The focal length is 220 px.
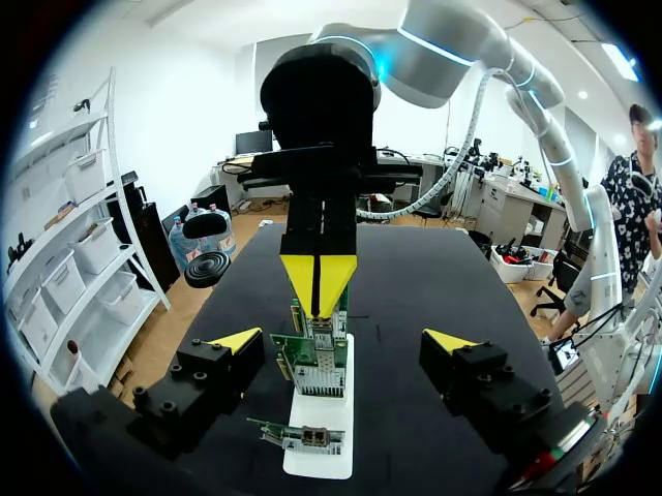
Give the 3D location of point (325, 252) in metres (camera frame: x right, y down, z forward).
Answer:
(-0.009, 0.000, 0.125)

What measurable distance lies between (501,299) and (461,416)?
29.6 cm

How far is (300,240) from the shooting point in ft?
0.432

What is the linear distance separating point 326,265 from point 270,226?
0.596 metres

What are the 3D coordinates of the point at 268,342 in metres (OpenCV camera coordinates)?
(-0.118, 0.146, 0.319)

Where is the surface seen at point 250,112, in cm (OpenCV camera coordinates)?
(-131.3, -205.5, 249.2)

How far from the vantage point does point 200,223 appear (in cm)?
117.6

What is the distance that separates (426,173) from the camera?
2.502 m

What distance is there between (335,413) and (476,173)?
2.257m

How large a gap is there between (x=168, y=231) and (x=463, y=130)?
3773 millimetres

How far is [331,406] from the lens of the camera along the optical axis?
0.230m

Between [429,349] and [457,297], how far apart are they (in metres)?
0.374

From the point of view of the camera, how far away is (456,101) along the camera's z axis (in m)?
2.080

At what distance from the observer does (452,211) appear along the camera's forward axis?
2.535 m

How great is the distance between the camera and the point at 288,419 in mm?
213

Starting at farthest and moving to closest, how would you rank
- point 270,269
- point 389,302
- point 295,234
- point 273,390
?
point 270,269 → point 389,302 → point 273,390 → point 295,234

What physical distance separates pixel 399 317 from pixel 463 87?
322.3 centimetres

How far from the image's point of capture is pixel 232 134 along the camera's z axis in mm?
2575

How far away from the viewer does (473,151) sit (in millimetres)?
1815

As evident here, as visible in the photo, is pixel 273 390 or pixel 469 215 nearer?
pixel 273 390

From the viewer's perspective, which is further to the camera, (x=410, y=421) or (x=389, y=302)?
(x=389, y=302)

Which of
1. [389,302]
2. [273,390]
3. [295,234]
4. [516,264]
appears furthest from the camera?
[516,264]

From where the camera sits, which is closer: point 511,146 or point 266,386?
point 266,386
